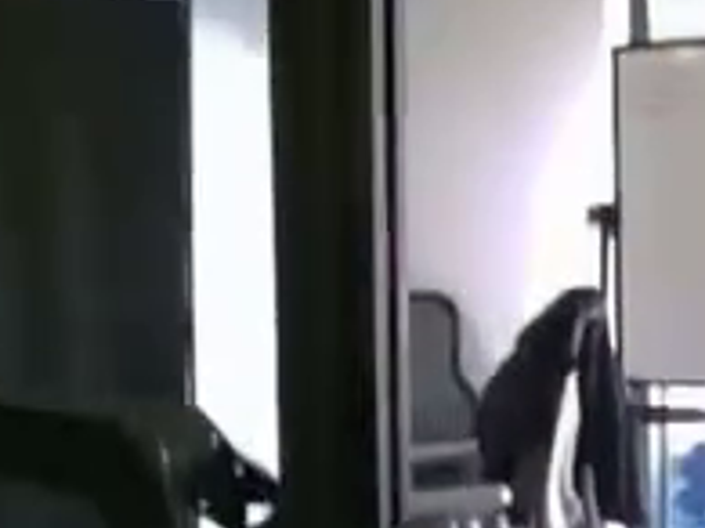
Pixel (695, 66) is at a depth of 2.957 metres.
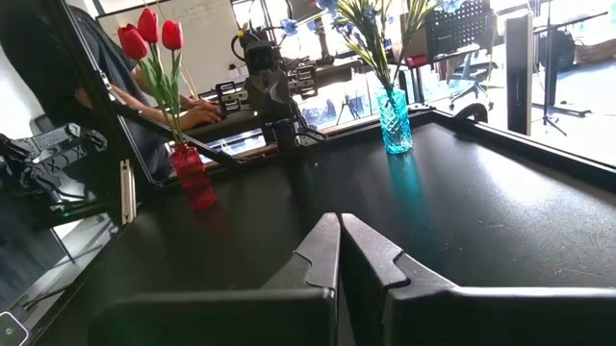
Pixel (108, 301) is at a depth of 0.409 metres.
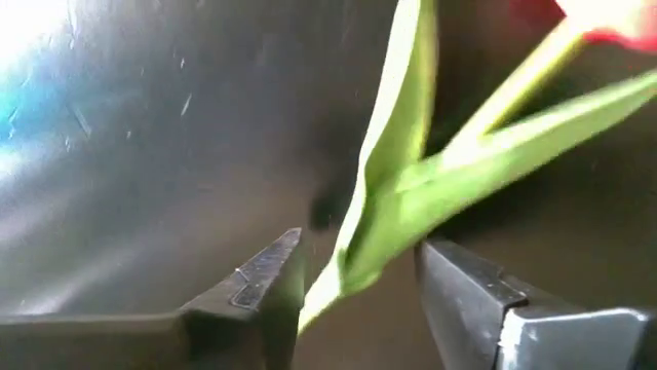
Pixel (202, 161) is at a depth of 0.115 metres.
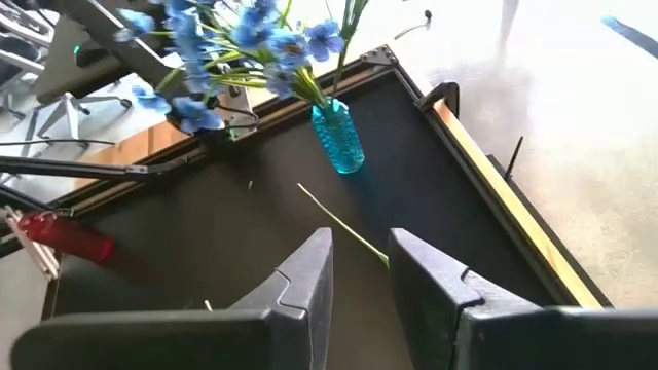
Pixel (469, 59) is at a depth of 1.763 metres.
